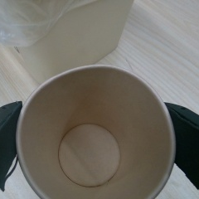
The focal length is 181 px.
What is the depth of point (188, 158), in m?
0.073
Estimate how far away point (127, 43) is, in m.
0.270
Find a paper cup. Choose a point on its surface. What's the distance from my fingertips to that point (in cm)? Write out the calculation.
Where the fingertips would meet: at (88, 109), depth ≈ 11.2 cm
Paper cup: at (94, 133), depth ≈ 14.9 cm
Ahead = object depth - fingertip depth = 14.9 - 11.2 = 3.7 cm
Right of the fingertips ≈ 0.8 cm
Down from the fingertips ≈ 2.2 cm
Straight-line distance = sqrt(ahead^2 + right^2 + down^2) = sqrt(3.7^2 + 0.8^2 + 2.2^2) = 4.4 cm
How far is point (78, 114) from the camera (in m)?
0.131
